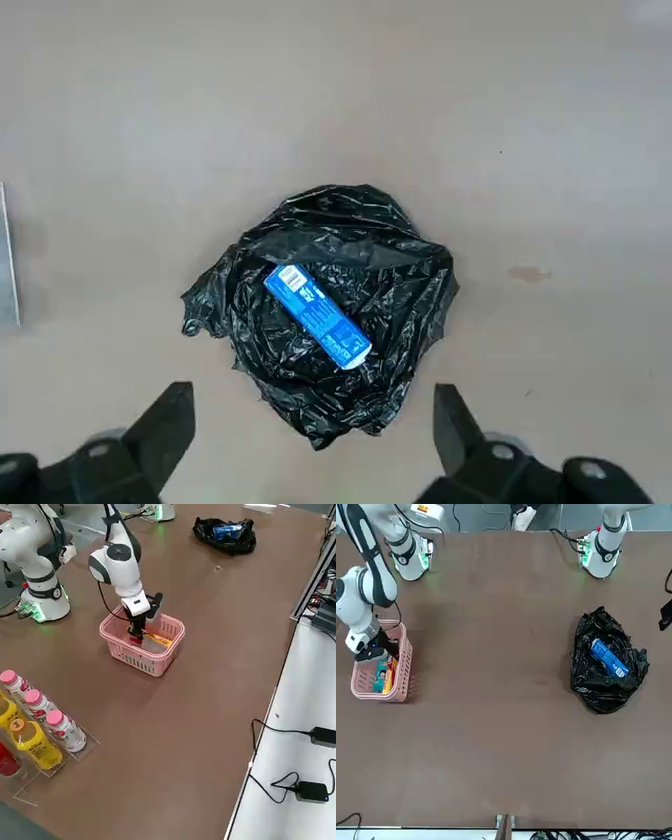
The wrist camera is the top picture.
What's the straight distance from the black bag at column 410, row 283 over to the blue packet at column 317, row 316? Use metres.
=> about 0.153 m
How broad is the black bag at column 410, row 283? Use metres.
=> about 0.332 m
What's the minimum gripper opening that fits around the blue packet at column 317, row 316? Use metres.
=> about 0.057 m
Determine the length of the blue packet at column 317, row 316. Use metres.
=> about 0.191 m
